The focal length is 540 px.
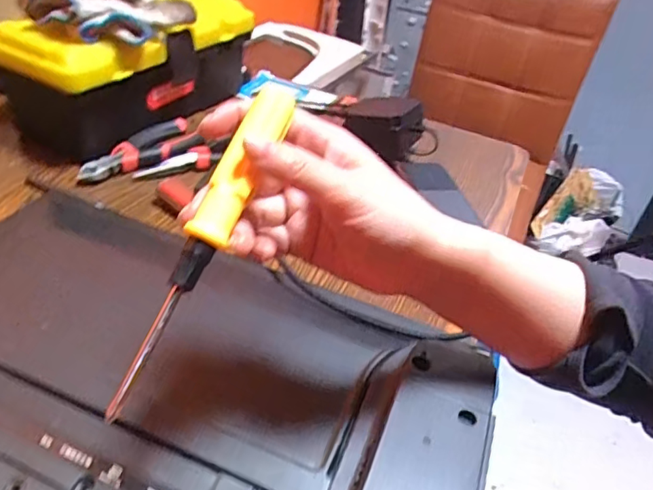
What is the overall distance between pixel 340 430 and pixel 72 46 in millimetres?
416

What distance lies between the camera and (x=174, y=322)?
1.176 feet

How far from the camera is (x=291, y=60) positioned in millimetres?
1183

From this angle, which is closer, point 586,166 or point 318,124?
point 318,124

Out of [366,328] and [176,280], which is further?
[366,328]

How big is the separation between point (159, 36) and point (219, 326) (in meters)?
0.36

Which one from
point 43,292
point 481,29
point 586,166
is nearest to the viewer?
point 43,292

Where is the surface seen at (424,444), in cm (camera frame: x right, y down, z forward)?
(5.2, 10.6, 28.8)

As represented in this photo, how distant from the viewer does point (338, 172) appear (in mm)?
248

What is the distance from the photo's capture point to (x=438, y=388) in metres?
0.32

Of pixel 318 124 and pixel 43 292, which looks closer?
pixel 318 124

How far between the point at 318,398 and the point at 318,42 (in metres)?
0.93

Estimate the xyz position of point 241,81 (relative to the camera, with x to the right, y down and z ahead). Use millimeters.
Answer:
(-120, -232, 767)

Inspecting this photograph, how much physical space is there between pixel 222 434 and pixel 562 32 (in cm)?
107.3

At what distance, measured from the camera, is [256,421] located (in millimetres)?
323

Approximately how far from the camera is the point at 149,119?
63.0 centimetres

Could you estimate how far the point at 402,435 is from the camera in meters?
0.29

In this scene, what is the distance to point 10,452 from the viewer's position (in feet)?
0.90

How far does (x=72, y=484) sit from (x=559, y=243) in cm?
139.8

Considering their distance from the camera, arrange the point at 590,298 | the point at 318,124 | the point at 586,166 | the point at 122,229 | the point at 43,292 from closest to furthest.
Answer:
the point at 318,124 → the point at 590,298 → the point at 43,292 → the point at 122,229 → the point at 586,166

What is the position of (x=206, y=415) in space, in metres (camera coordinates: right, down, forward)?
(-0.071, 0.100, 0.319)

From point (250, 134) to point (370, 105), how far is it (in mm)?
418

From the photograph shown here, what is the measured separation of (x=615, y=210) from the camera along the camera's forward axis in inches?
55.51
